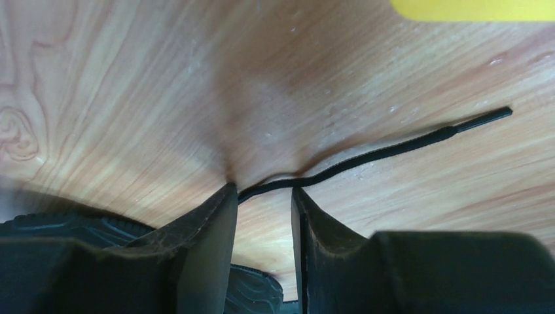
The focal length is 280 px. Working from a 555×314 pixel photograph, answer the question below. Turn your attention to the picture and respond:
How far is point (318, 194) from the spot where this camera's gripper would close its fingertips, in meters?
0.029

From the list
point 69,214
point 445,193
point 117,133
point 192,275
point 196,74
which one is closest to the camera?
point 192,275

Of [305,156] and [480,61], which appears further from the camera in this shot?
[305,156]

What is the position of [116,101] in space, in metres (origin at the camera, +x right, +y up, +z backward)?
(-0.058, 0.020, -0.102)

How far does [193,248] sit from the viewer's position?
0.070 meters

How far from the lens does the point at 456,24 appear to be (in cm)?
7.2

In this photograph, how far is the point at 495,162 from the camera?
119 millimetres

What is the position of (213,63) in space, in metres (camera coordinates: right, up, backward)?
(-0.019, 0.028, -0.086)

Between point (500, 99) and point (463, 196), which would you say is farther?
point (463, 196)

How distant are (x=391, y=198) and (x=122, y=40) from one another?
13.9 centimetres

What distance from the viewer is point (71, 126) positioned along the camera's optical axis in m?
0.115

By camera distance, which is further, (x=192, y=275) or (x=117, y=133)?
(x=117, y=133)

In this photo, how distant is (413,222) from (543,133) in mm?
86

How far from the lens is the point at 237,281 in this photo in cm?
26.7

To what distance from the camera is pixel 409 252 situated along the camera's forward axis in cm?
3.2

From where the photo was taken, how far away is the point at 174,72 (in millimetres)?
90

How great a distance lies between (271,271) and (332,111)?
232mm

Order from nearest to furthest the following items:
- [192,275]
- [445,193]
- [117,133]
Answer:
1. [192,275]
2. [117,133]
3. [445,193]

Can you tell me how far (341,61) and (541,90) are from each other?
0.065 metres

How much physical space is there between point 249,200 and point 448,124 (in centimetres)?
10.4

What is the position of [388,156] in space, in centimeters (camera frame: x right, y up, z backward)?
(4.7, -0.1, -11.5)

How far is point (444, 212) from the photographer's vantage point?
16.1cm

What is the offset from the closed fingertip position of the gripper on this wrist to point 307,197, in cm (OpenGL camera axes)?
(2.0, 0.0, 2.9)

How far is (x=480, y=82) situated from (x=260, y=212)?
0.127 metres

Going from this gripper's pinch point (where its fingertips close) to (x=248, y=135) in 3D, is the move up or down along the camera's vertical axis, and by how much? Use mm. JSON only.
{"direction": "up", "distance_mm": 26}

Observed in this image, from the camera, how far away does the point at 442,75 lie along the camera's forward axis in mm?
85

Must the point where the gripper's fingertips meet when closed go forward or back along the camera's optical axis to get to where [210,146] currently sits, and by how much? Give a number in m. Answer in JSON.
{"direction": "back", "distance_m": 0.029}
